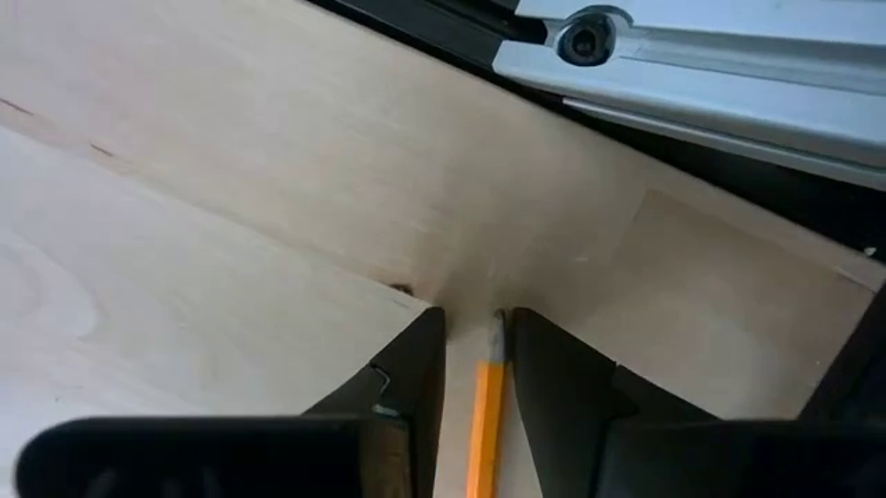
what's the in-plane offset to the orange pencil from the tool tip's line 0 cm right / 1 cm down.
